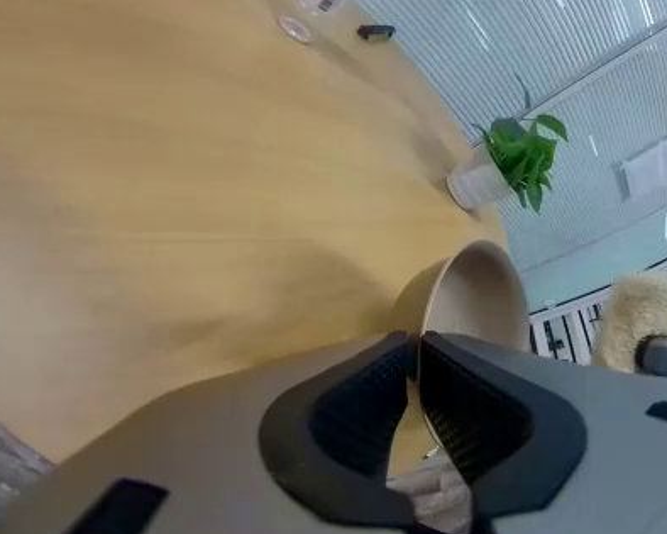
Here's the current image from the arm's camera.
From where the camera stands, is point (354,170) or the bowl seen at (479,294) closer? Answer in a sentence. Of the bowl seen at (479,294) and point (354,170), the one nearer the lens is the bowl seen at (479,294).
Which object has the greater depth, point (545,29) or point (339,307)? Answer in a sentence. Measured from the camera, the farther of point (545,29) and point (339,307) is point (545,29).
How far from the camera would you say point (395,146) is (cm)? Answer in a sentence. In this image, the depth of point (395,146) is roughly 33.5 cm.
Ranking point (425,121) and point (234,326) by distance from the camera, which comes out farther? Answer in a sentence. Of the two, point (425,121) and point (234,326), the farther is point (425,121).
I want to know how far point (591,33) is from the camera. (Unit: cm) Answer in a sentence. The distance from the camera to point (591,33) is 30.9 cm.
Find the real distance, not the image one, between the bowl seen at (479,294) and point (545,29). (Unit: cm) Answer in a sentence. The bowl seen at (479,294) and point (545,29) are 95.4 cm apart.
